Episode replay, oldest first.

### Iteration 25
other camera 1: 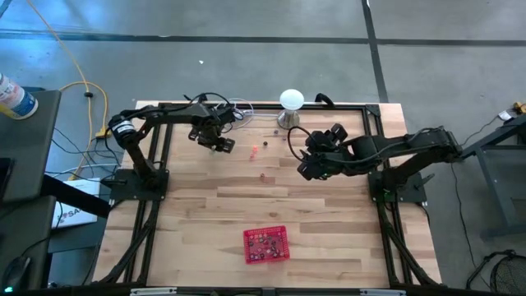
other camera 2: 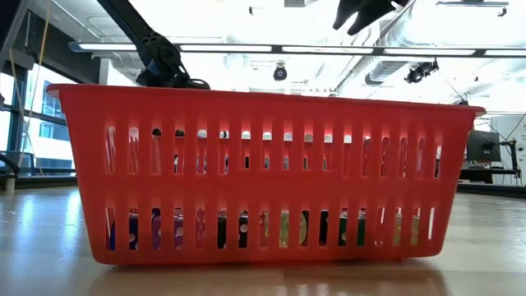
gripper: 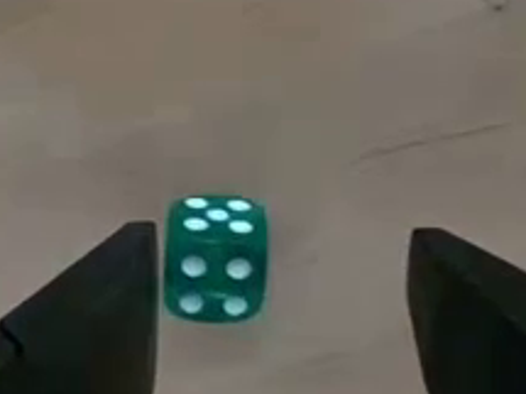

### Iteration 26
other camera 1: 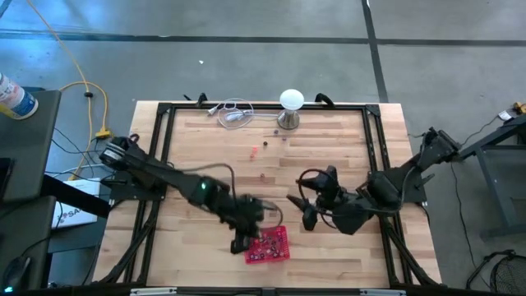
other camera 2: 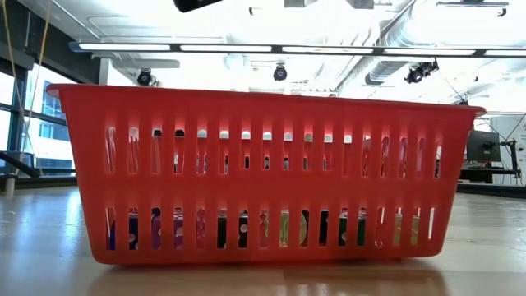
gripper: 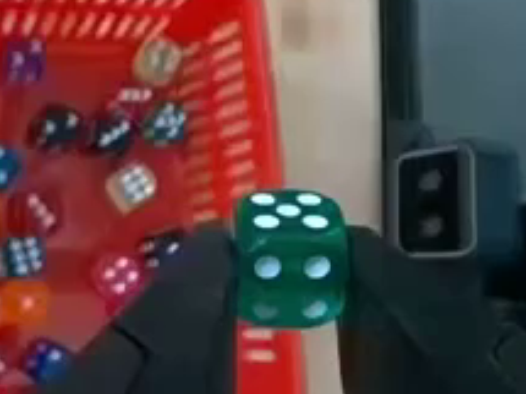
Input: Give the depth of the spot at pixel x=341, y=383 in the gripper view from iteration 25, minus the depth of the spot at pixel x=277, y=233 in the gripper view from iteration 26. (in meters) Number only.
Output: 0.033
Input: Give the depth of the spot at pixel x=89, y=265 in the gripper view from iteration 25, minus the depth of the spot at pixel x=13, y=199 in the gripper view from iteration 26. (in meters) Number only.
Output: -0.175
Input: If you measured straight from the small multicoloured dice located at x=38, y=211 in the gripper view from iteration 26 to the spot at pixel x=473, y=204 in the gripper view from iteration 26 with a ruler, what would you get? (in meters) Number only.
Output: 0.162
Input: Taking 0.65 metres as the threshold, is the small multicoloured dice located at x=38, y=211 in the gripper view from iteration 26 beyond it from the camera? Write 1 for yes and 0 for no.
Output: 0
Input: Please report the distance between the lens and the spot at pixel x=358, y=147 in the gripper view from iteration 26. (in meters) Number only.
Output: 0.353
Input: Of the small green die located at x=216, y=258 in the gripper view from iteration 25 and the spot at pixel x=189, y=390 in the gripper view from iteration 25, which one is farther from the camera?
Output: spot at pixel x=189, y=390 in the gripper view from iteration 25
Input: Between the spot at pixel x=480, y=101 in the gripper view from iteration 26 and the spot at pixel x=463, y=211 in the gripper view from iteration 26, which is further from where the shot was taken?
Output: spot at pixel x=480, y=101 in the gripper view from iteration 26
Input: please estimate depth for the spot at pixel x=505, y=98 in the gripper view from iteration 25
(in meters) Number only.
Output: 0.112
